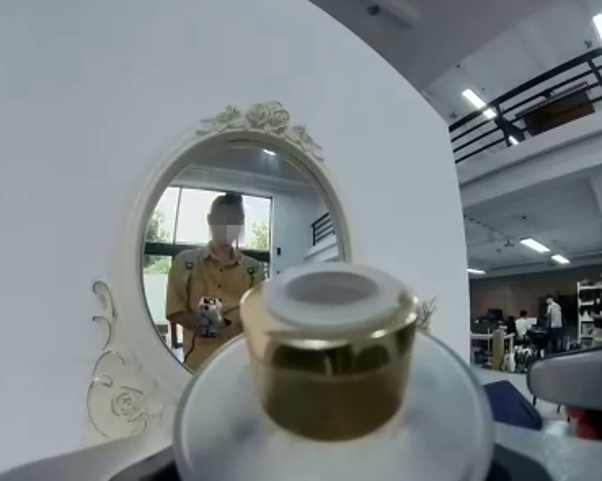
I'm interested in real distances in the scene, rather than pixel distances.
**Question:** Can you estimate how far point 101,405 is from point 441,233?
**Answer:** 108.1 cm

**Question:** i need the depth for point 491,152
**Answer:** 256.1 cm

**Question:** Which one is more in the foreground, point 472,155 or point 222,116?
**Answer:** point 222,116

